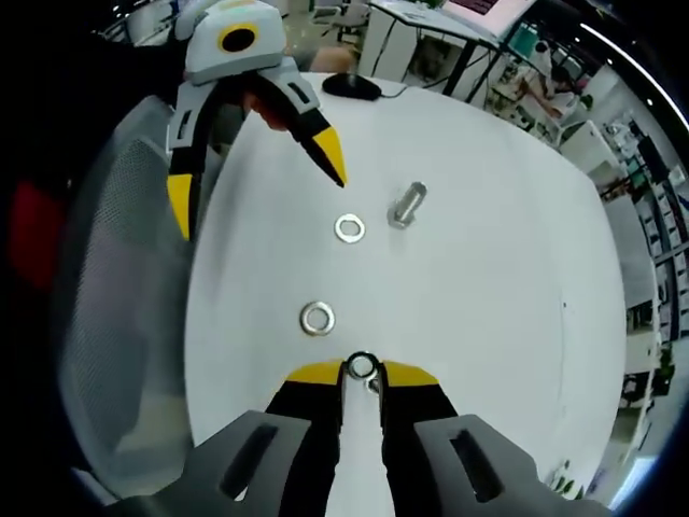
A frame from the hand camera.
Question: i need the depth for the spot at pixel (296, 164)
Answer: around 28.0 centimeters

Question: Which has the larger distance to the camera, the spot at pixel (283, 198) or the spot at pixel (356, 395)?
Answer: the spot at pixel (283, 198)

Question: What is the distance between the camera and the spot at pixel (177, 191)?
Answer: around 11.7 centimeters

